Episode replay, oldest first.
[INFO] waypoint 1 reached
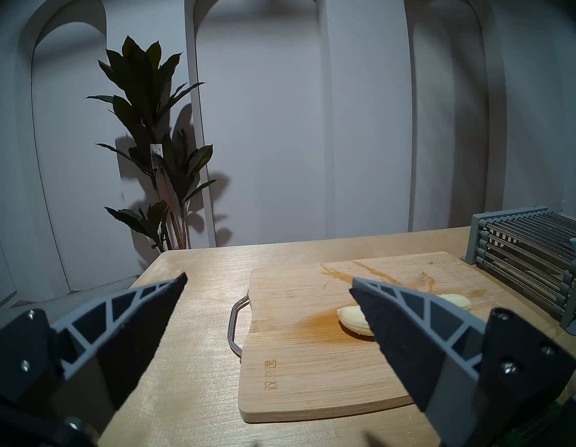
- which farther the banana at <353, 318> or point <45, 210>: point <45, 210>
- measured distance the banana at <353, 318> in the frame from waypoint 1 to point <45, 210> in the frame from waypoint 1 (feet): 7.5
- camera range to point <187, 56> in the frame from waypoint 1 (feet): 4.0
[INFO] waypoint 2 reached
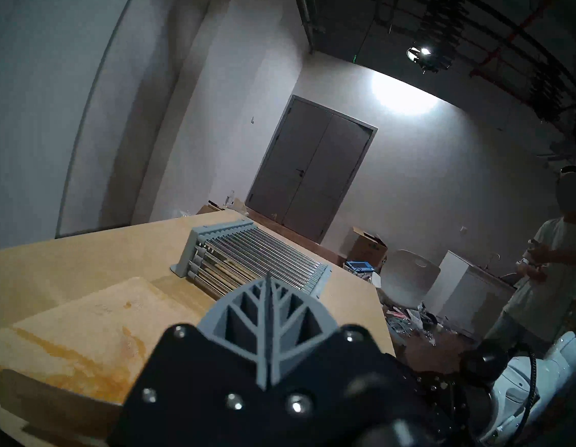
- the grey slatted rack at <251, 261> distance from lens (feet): 1.3
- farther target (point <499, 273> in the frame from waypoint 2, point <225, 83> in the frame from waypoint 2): point <499, 273> in the frame from waypoint 2
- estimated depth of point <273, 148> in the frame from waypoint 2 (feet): 14.1
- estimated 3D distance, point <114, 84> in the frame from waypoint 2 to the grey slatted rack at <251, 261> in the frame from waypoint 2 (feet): 5.3
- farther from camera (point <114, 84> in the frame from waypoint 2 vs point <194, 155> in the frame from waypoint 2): point <194, 155> in the frame from waypoint 2
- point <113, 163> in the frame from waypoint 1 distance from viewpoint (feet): 4.9
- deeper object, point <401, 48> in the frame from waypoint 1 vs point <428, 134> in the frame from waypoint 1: point <428, 134> in the frame from waypoint 1
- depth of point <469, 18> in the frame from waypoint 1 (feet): 4.7
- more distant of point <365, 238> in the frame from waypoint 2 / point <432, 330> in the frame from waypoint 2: point <365, 238> in the frame from waypoint 2
